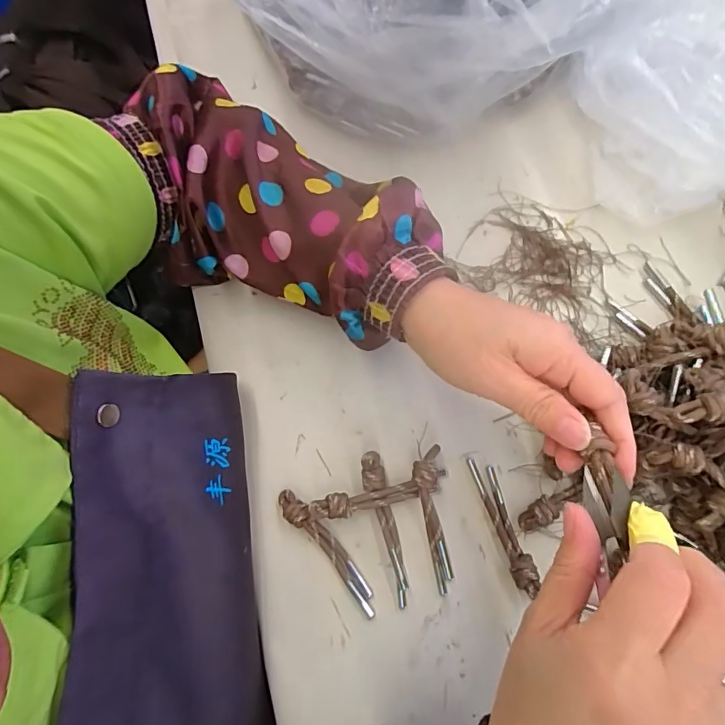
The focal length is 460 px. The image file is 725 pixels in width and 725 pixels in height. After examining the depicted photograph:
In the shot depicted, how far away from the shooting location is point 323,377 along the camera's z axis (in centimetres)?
33.6

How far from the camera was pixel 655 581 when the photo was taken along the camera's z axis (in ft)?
0.532

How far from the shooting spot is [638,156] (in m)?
0.350

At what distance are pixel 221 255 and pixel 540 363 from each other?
0.214 meters

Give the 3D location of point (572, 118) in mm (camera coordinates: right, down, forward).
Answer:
(170, -198, 373)

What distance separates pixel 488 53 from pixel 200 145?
18.4cm

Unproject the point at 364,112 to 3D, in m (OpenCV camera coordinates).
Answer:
(0.002, -0.201, 0.370)

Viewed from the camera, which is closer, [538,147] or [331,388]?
[331,388]

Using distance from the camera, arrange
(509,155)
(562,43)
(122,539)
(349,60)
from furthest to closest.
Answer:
(509,155) > (349,60) > (562,43) > (122,539)

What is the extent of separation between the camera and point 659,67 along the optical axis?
1.032 ft

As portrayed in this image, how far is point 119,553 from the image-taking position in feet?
0.707

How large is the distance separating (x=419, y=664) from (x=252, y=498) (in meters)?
0.142

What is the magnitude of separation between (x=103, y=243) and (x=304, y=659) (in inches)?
10.77

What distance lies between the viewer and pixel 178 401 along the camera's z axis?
0.266 m

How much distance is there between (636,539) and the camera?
7.03 inches

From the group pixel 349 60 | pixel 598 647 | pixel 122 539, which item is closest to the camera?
pixel 598 647

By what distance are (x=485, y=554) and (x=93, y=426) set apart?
23.7 cm

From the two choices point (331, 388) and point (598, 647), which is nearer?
point (598, 647)

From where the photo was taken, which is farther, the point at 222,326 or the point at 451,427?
the point at 222,326

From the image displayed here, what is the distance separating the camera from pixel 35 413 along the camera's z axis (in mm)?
217

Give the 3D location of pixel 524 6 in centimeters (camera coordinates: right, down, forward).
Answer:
(8.9, -19.7, 25.4)

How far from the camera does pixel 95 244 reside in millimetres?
265
